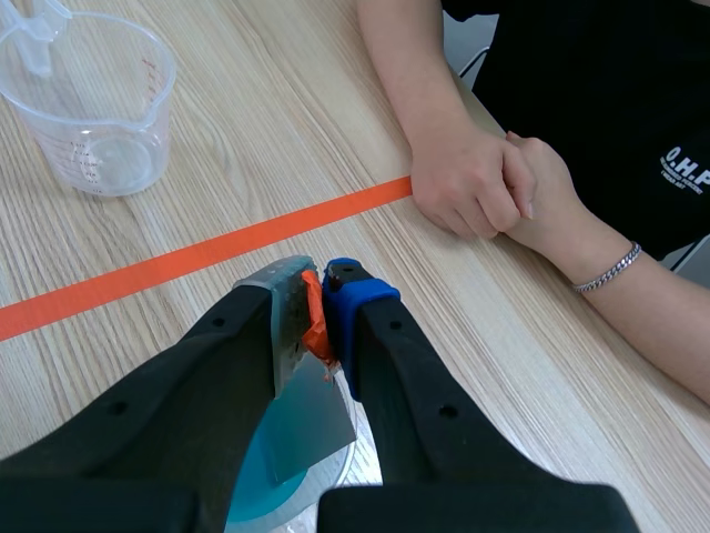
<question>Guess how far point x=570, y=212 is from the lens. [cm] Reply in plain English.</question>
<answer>Looks like 37.7 cm.</answer>
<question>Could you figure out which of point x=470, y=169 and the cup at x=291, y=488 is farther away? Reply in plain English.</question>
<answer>Point x=470, y=169 is further.</answer>
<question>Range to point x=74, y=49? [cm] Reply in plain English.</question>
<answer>Point x=74, y=49 sits about 27.5 cm away.</answer>
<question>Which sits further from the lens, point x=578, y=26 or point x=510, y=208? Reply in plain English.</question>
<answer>Point x=578, y=26 is further.</answer>
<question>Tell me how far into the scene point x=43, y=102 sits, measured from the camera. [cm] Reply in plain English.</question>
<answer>Close to 27.7 cm.</answer>
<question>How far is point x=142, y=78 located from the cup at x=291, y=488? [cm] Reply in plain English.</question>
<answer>It's about 27.9 cm.</answer>
